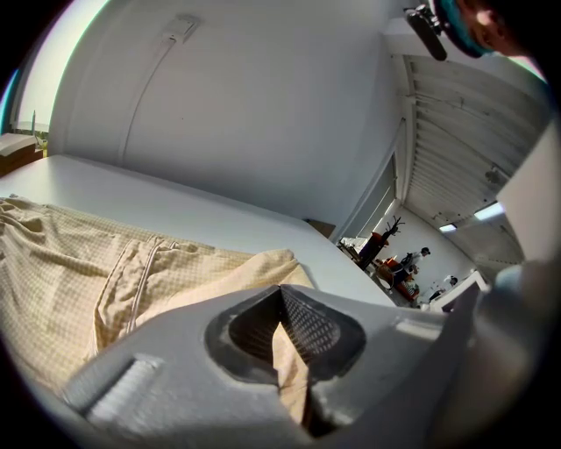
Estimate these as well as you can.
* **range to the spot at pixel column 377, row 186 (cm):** 209
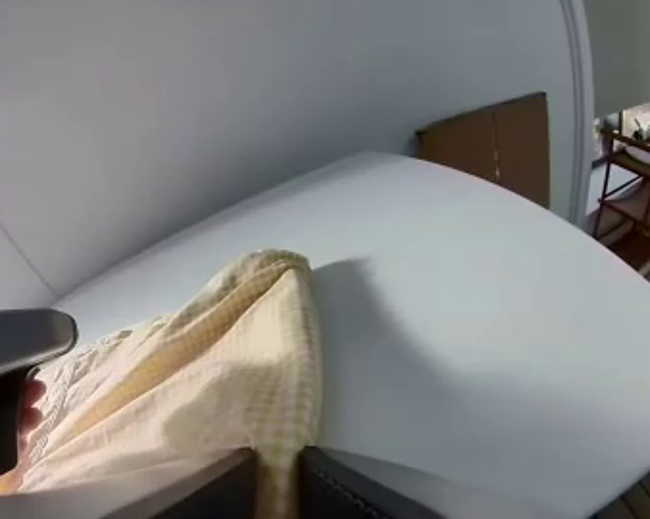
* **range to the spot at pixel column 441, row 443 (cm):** 12
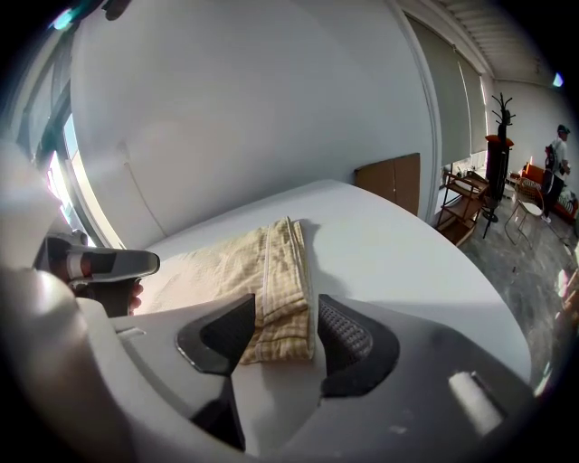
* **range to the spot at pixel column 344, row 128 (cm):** 54
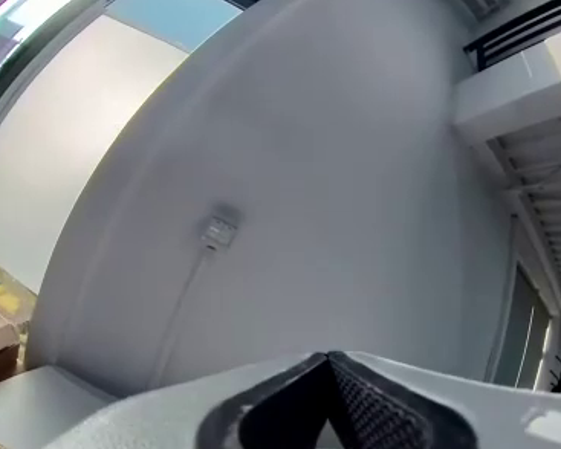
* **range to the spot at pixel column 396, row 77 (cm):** 99
